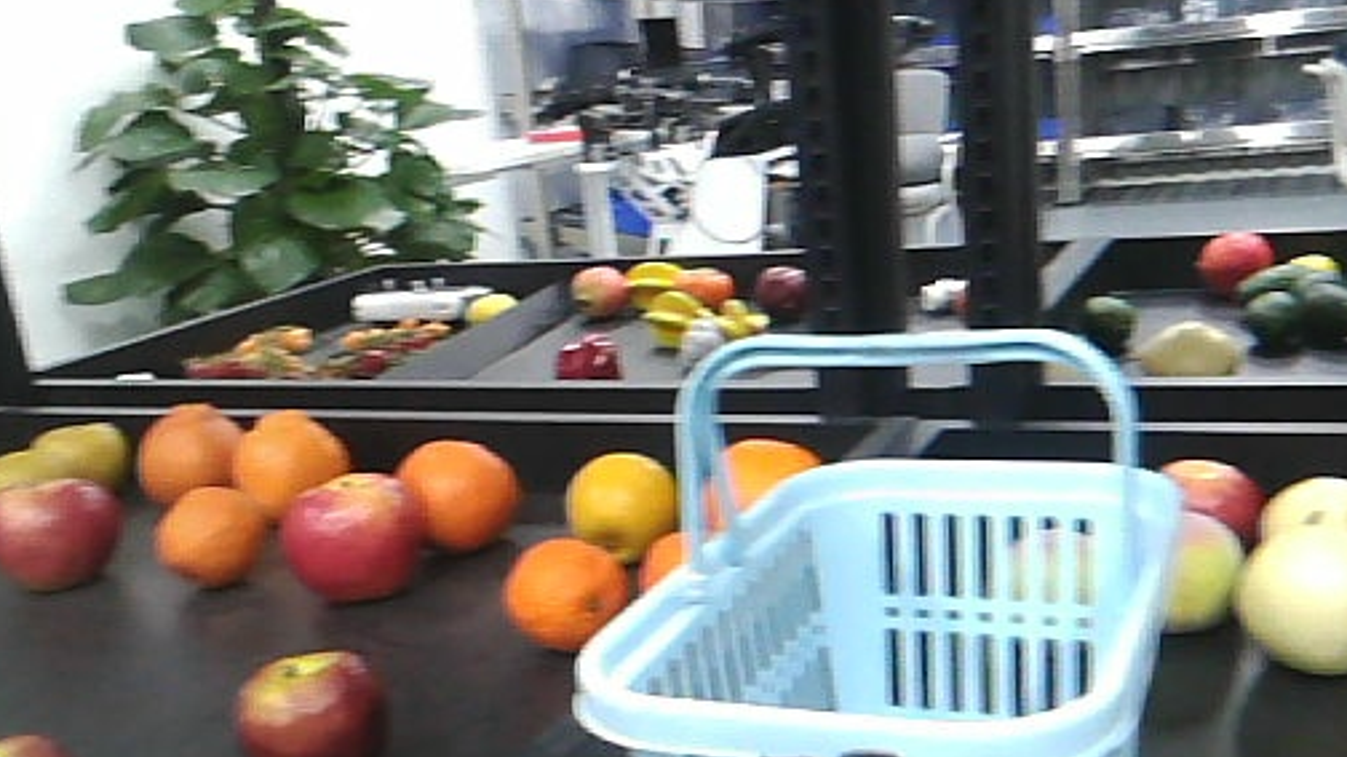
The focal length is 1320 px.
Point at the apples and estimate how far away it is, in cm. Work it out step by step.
Pixel: (308, 720)
Edge pixels: (238, 696), (383, 744)
Span in pixels = sqrt((383 - 238)**2 + (744 - 696)**2) = 153 px
Actual span ~ 7.4 cm
Distance = focal length * actual span / span in pixels = 1320 * 7.4 / 153 = 63.8 cm
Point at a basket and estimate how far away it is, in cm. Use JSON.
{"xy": [875, 619], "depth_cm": 69.0}
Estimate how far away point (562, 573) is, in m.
0.83
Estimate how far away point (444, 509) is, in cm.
102.2
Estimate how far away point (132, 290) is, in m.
2.92
